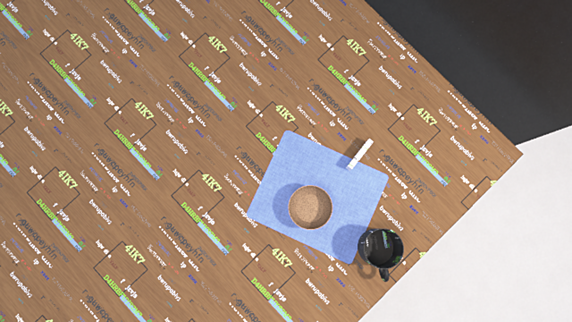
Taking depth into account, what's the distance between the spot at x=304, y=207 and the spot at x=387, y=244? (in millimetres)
~197 mm

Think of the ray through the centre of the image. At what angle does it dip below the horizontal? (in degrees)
~82°

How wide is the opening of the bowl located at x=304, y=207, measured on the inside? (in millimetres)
~90 mm

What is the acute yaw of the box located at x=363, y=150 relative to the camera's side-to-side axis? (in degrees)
~51°

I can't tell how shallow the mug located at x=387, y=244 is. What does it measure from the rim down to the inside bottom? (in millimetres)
~87 mm

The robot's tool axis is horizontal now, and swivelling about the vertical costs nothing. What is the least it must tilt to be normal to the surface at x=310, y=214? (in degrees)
~90°

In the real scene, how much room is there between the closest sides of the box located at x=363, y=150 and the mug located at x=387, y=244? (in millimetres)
~134 mm

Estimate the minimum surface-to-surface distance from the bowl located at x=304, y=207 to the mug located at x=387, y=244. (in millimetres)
~79 mm

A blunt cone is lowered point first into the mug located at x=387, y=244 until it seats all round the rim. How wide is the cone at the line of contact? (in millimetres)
~77 mm

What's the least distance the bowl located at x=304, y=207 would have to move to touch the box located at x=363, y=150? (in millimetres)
~74 mm

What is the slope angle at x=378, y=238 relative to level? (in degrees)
~0°

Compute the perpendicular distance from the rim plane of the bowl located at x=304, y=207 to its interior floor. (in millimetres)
~41 mm

